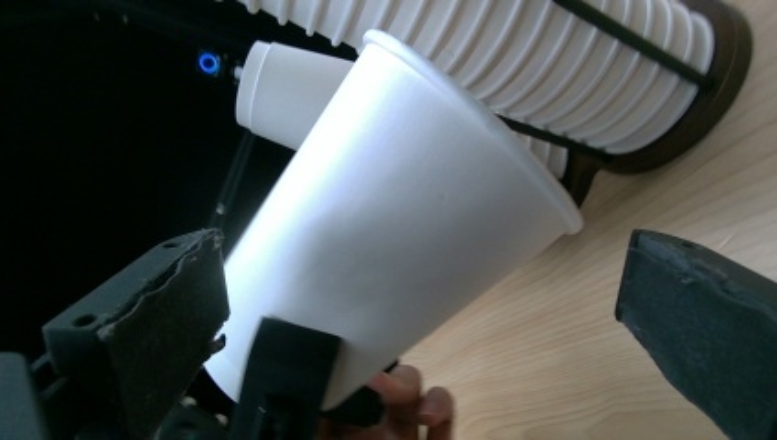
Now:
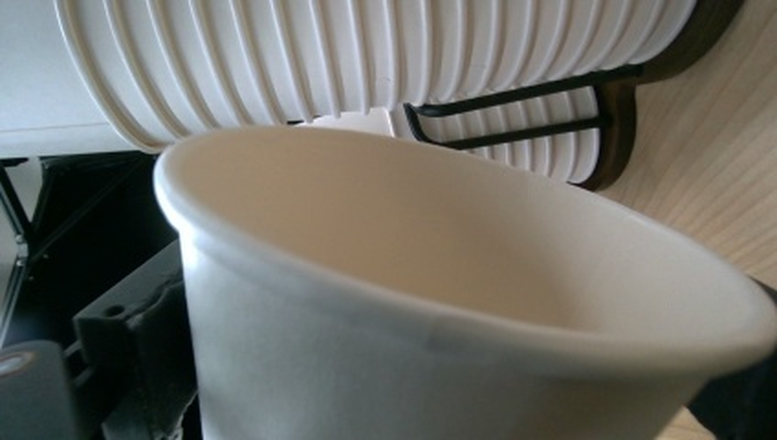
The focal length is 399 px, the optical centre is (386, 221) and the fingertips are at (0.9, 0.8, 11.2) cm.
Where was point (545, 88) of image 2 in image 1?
[541, 134]
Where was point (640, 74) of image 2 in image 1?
[607, 162]
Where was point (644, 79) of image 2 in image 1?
[607, 167]
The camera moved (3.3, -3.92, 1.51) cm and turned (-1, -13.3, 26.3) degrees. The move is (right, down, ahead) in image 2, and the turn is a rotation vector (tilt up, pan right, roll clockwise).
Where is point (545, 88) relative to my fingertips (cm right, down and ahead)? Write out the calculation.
Same point in image 1: (541, 134)
Lens distortion: small
Corrected for the turn = (541, 134) rotated by (1, 13.3, -26.3) degrees = (591, 27)
Shift in y = 27 − 88 = -61 px
Pixels from centre = 27 − 221 = -194 px
Depth = (focal length × move down − pixels from centre × move ahead) / shift = (399 × (-3.92) − (-194) × 1.51) / (-61) = (-1564.08 − (-292.94)) / (-61) = -1271.14 / (-61) = 20.8 cm
Right of the camera = (x − centre x) × depth / focal length = (545 − 386) × 20.8 / 399 = 8.3 cm
Down from the camera = (y − centre y) × depth / focal length = (88 − 221) × 20.8 / 399 = -6.9 cm
Offset = (right, down, depth) − fingertips = (8.3, -6.9, 20.8) − (0.9, 0.8, 11.2) = (7.4, -7.7, 9.6) cm
Would the fingertips close on that exact spot? no
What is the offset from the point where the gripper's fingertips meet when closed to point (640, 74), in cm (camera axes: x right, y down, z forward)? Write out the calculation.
Same point in image 1: (607, 162)
Lens distortion: small
Corrected for the turn = (607, 162) rotated by (1, 13.3, -26.3) degrees = (683, 14)
Shift in y = 14 − 74 = -60 px
Pixels from centre = 14 − 221 = -207 px
Depth = (focal length × move down − pixels from centre × move ahead) / shift = (399 × (-3.92) − (-207) × 1.51) / (-60) = (-1564.08 − (-312.57)) / (-60) = -1251.51 / (-60) = 20.9 cm
Right of the camera ≈ 13.5 cm
Down from the camera ≈ -7.7 cm
Offset = (right, down, depth) − fingertips = (13.5, -7.7, 20.9) − (0.9, 0.8, 11.2) = (12.6, -8.5, 9.7) cm
Would the fingertips close on that exact spot? no
